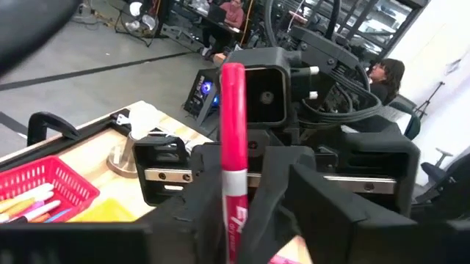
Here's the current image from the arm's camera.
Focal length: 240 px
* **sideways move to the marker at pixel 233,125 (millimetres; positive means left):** +12
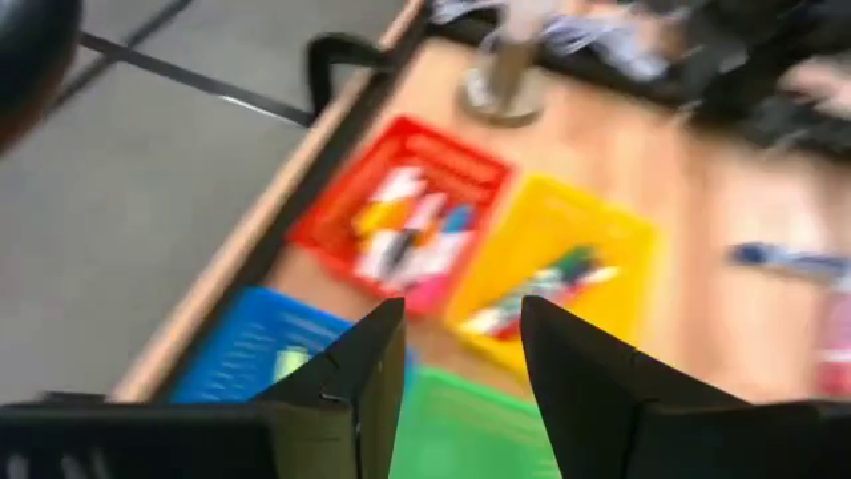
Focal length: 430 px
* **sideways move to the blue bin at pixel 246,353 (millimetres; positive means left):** +132
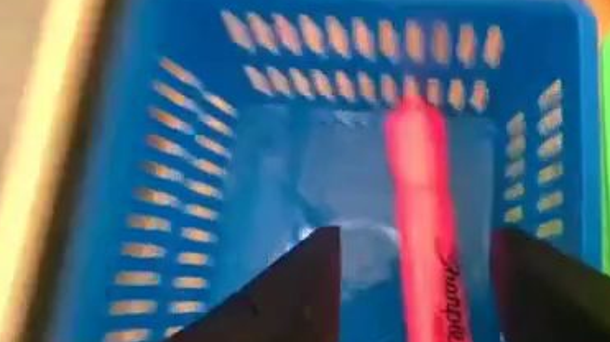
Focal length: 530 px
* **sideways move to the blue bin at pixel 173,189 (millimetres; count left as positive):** +66
